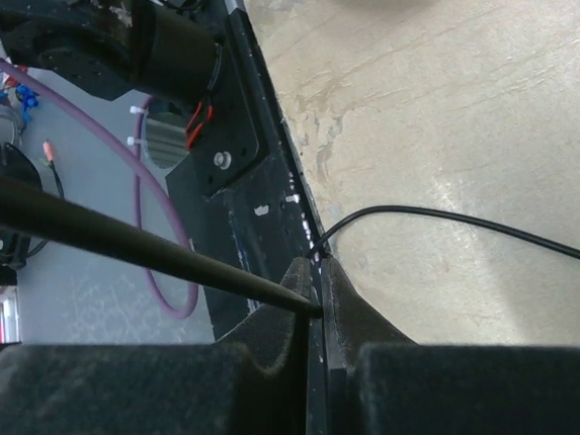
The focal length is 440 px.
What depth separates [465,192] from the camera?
21.5 centimetres

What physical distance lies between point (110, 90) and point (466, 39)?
0.735 ft

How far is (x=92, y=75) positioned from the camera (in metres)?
0.281

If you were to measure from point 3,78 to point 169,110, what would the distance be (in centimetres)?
49.8

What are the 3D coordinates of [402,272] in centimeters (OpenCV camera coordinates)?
(6.1, 3.0, 23.5)

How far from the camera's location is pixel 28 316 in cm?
60.1

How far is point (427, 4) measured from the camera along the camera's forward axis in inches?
9.38

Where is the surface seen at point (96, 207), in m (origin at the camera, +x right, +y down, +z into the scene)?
(-0.205, -0.010, 0.483)

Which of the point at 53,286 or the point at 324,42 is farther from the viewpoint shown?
the point at 53,286

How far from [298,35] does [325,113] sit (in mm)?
66

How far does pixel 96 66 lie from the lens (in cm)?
27.2

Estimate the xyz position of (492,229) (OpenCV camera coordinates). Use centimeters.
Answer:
(9.7, 0.6, 20.3)

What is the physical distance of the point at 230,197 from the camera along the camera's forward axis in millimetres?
332

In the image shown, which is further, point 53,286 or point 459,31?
point 53,286

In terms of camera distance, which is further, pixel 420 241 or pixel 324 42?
pixel 324 42

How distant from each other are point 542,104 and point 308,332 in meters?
0.172

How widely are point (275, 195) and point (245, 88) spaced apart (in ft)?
0.283

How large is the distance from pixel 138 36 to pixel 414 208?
207mm

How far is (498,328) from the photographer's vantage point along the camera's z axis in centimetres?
19.8

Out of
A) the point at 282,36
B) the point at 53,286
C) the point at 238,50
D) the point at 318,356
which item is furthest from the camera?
the point at 53,286

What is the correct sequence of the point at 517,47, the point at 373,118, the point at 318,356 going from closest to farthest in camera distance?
the point at 318,356 < the point at 517,47 < the point at 373,118

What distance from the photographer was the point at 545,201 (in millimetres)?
189

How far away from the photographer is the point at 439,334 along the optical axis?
8.56 inches
